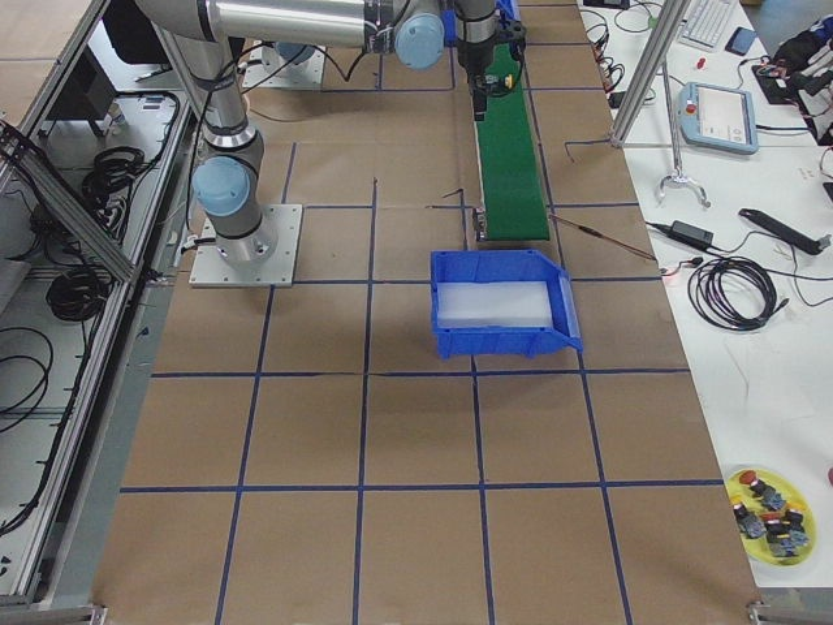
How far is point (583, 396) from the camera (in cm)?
103.0
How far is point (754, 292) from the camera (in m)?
1.239
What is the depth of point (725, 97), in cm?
158.2
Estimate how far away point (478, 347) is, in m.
1.071
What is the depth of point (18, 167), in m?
1.414
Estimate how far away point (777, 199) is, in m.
1.394
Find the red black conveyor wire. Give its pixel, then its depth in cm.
(590, 231), 125.1 cm
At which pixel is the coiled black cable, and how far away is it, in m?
(756, 310), 1.213 m
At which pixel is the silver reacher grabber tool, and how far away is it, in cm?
(680, 177), 143.0 cm
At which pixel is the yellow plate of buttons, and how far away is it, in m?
(771, 514), 0.949 m
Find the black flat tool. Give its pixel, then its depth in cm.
(764, 222), 134.3 cm
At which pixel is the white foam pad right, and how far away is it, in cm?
(501, 302), 111.1 cm
